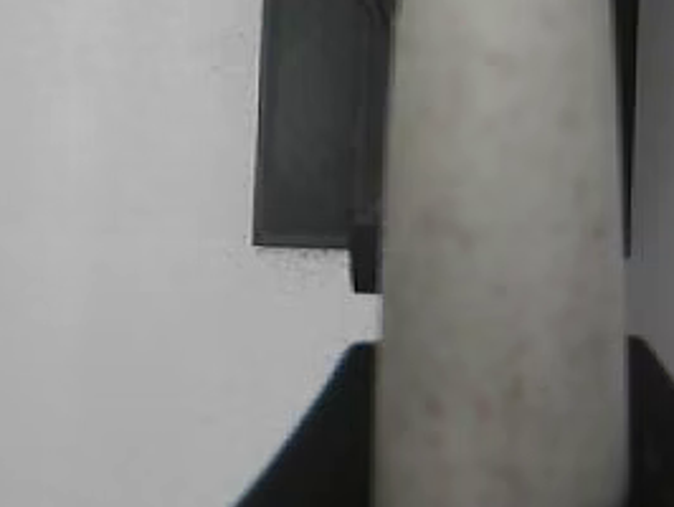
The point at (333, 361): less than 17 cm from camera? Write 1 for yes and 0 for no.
0

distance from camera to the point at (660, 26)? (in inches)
10.0

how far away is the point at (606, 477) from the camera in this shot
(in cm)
8.7

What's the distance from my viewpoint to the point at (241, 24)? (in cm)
26.2

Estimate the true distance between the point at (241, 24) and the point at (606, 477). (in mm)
190

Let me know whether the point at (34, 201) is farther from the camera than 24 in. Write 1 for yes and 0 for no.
0

